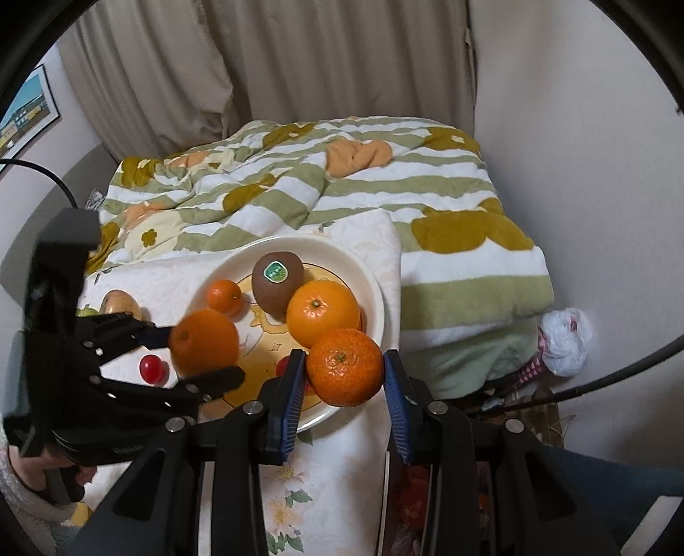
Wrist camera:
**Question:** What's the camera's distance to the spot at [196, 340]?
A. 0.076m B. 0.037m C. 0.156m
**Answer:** C.

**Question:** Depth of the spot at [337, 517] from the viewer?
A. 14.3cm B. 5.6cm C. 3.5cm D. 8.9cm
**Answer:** A.

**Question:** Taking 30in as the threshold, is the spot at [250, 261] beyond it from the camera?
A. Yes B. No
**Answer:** B.

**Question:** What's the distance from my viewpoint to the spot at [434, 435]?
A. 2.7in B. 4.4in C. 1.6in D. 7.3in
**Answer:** A.

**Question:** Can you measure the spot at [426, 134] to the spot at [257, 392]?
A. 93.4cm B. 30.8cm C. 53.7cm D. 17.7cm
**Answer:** A.

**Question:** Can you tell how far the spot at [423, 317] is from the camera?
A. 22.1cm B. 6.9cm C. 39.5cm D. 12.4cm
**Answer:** C.

